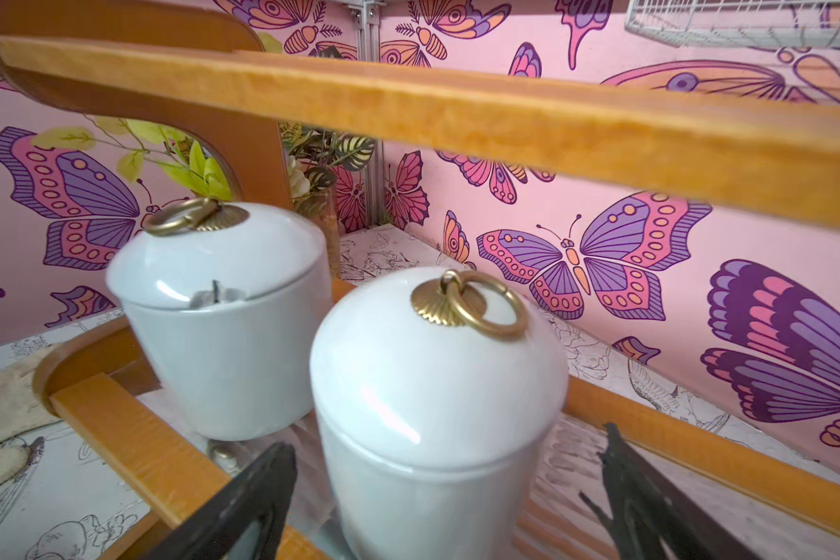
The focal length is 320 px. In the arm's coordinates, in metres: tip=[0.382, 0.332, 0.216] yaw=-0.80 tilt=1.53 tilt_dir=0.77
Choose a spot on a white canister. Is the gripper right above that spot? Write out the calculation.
White canister: at (440, 400)
Spot straight below the gripper: (448, 460)
Error right in the picture: about -0.004 m
Error up in the picture: about -0.006 m (measured in the arm's xy plane; from this camera angle, the point appears above the landing spot)
Picture right, in the arm's axes = (cos(yaw), sin(yaw)) = (cos(-0.80), sin(-0.80)) = (0.697, -0.717)
Picture up, in the arm's axes = (-sin(yaw), cos(yaw)) = (0.717, 0.697)
Move = error right * picture right + error up * picture up = -0.004 * (0.697, -0.717) + (-0.006) * (0.717, 0.697) = (-0.007, -0.001) m
Target = tip + move = (0.382, 0.332) + (-0.007, -0.001) = (0.375, 0.331) m
Length of the move = sqrt((-0.007)^2 + (-0.001)^2) = 0.007 m
Lined up (within 0.02 m)? 0.007 < 0.02, so yes
